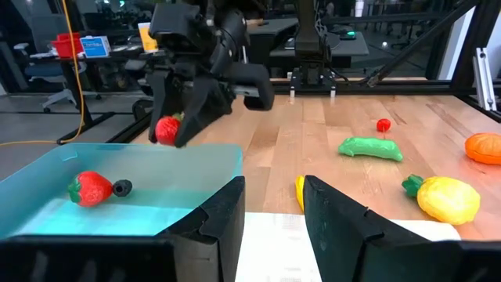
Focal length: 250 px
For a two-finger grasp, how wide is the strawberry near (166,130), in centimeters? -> 2.4
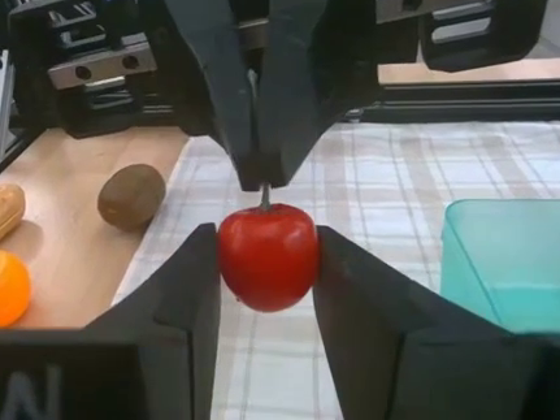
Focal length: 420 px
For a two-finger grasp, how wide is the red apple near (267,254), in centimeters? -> 2.3
